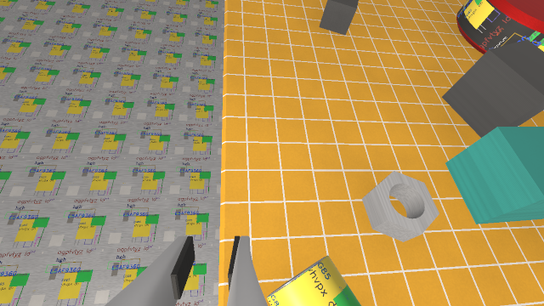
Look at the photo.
In terms of distance to the camera, between the can near (x=501, y=23) and the block near (x=502, y=175) the larger belongs to the can.
Measured from the camera, the closer of the nut near (x=410, y=200) and the cube near (x=501, y=87) is the nut.
In this photo, of the spot at (x=292, y=293) and the spot at (x=122, y=189), the more distant one is the spot at (x=122, y=189).
Subtracting the depth of the spot at (x=30, y=276) from that of the spot at (x=22, y=97) gives 29.3 centimetres.
The distance of the spot at (x=122, y=189) from the spot at (x=306, y=63) is about 92.3 centimetres.
The camera sees the spot at (x=11, y=228) at a depth of 79.7 centimetres.
